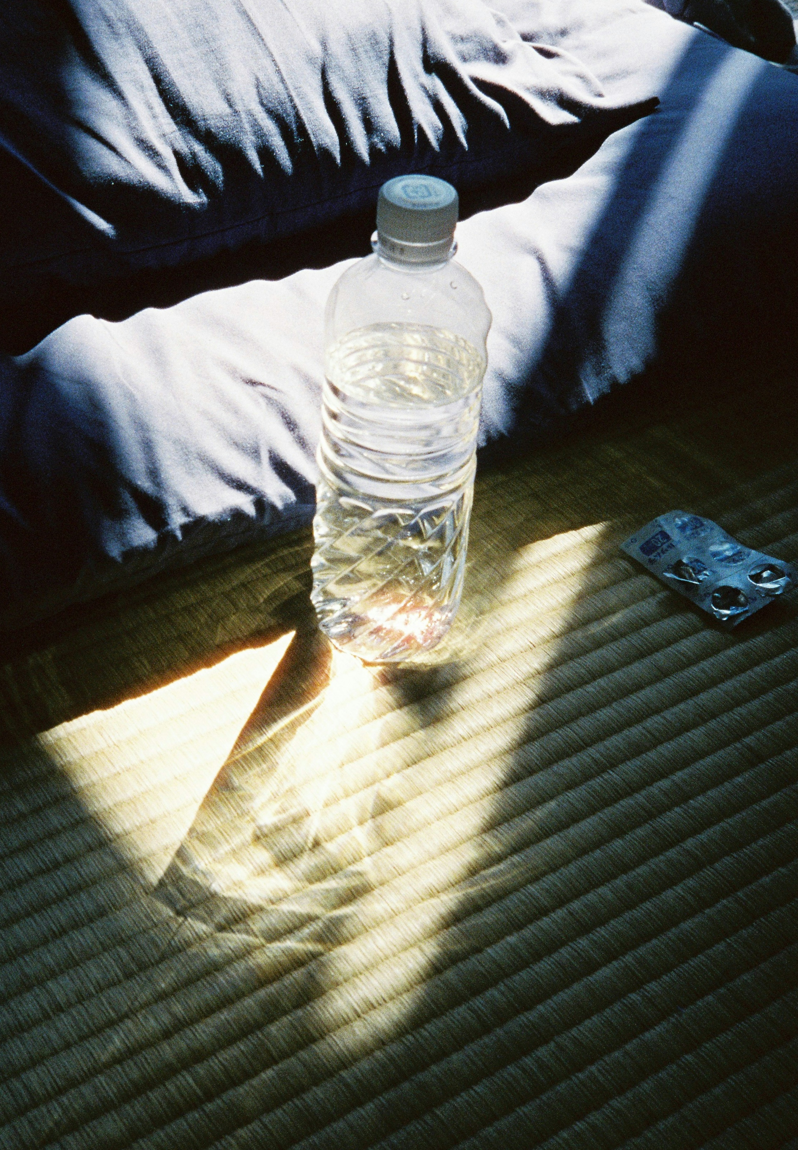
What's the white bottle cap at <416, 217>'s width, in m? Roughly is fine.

0.03

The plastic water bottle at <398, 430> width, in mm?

67

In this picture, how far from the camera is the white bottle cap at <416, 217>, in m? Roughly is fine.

0.49

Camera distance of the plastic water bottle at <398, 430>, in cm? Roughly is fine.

59

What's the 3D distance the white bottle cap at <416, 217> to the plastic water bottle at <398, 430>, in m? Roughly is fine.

0.12

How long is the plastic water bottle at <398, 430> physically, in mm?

215

